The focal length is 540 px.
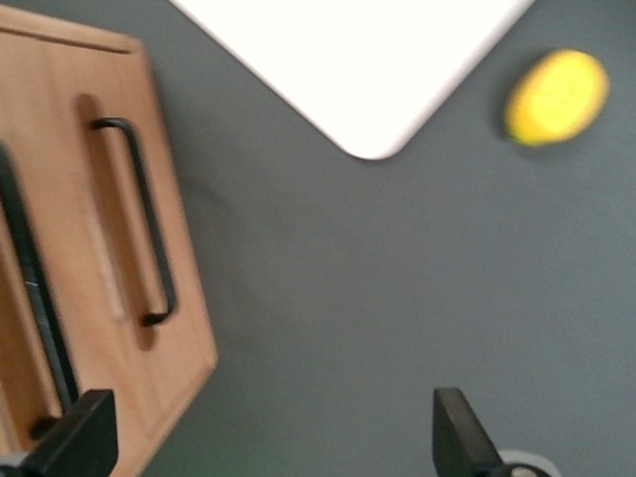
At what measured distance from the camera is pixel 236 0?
1.581ft

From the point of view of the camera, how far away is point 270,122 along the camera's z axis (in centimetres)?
50.8

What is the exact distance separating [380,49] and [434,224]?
0.17m

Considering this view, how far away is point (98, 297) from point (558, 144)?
39.7cm

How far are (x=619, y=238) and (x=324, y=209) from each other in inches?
10.45

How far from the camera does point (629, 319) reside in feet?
1.64

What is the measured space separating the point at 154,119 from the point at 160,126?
0.034ft

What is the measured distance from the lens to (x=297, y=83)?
49.2 cm

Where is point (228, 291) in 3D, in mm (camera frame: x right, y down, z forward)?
(-93, 55, 560)

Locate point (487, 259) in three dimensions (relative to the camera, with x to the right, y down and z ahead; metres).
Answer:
(0.157, 0.019, 0.507)

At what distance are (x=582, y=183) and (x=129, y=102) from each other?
40.5 centimetres

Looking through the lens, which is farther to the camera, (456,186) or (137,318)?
(456,186)

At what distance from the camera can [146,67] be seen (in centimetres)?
50.5

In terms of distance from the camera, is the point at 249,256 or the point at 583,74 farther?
the point at 249,256

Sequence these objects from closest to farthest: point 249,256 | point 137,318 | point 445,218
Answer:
point 137,318
point 445,218
point 249,256

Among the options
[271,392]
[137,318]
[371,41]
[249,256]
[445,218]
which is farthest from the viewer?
[271,392]

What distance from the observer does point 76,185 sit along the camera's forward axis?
0.37 meters

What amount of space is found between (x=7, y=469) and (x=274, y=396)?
1.630 feet

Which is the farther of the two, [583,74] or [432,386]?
[432,386]

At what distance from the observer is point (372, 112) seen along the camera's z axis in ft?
1.60

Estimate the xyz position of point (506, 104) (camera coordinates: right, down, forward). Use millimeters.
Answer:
(165, -118, 470)

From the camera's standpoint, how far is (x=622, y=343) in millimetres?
507

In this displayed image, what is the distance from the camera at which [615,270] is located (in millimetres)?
491
